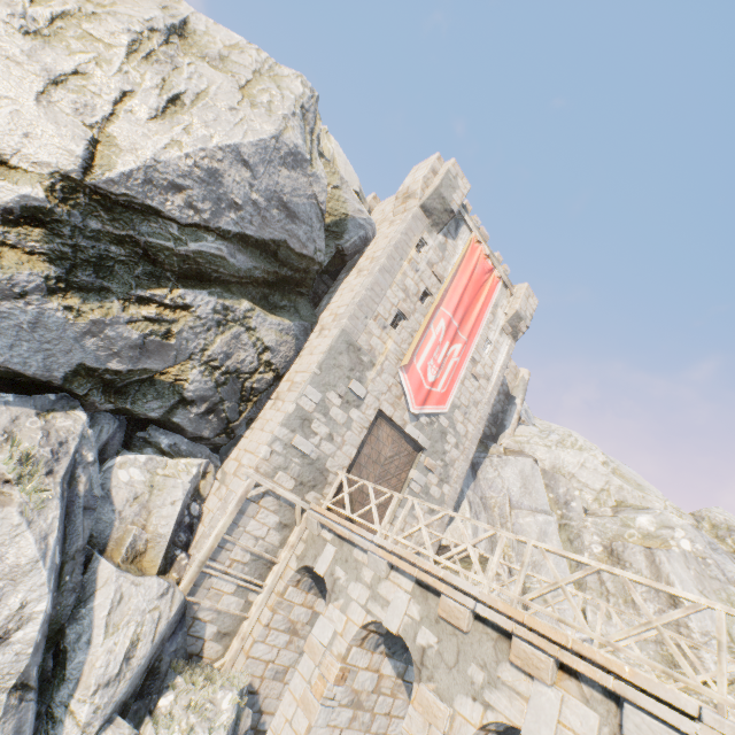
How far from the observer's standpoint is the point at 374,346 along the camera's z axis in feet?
43.8

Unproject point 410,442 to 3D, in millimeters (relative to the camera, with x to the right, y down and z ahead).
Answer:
(1720, 3005, 14680)

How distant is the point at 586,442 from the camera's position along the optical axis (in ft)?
84.6

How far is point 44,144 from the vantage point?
23.6ft

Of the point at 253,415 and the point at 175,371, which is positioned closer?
the point at 175,371

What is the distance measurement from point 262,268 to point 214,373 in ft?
12.4

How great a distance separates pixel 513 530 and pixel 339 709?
1292 centimetres

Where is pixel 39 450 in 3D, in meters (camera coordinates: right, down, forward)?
(-6.40, 1.62, 7.17)

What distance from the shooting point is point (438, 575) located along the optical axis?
7.36 m

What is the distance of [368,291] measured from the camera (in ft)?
43.1

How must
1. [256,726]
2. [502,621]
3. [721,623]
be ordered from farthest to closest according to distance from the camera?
[256,726], [502,621], [721,623]

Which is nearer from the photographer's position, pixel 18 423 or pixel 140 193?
pixel 18 423

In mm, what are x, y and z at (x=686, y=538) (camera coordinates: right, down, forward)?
(17019, 9107, 19625)

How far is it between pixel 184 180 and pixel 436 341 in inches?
400

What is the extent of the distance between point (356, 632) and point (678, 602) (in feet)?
57.2

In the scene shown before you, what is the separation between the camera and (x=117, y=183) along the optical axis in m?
7.84

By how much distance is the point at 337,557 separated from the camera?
9.73 meters

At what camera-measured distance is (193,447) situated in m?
11.2

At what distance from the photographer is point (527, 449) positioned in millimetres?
23109

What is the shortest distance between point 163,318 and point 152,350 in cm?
86

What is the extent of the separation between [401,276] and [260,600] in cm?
1163

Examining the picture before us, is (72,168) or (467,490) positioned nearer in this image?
(72,168)

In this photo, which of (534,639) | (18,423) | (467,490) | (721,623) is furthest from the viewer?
(467,490)
